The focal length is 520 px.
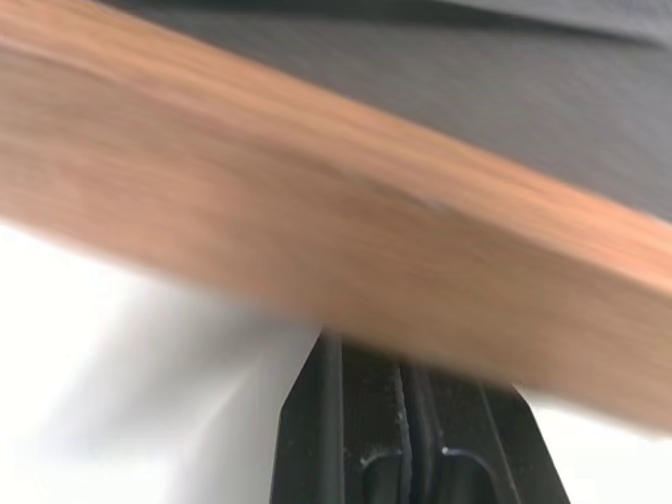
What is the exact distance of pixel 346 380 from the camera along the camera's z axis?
64 mm

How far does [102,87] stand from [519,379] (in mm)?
60

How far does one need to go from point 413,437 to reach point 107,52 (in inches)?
2.15

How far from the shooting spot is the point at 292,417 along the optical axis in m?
0.064

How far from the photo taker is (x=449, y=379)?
0.066 metres

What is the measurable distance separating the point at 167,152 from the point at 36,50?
16 mm

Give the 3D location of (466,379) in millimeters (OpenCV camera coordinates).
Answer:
(17, 16, 66)

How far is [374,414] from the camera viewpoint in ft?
0.203

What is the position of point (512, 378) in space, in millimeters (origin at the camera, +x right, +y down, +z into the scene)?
(23, 16, 67)

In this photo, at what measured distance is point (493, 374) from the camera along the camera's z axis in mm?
67

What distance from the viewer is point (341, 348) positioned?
67 millimetres

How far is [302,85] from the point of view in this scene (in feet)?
0.193

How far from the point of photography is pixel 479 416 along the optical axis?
6.2cm

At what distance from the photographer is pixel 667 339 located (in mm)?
60

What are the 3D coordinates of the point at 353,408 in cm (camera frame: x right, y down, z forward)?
(0.2, 1.9, 6.2)

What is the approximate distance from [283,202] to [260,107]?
1.0 centimetres

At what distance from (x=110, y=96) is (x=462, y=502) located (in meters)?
0.060
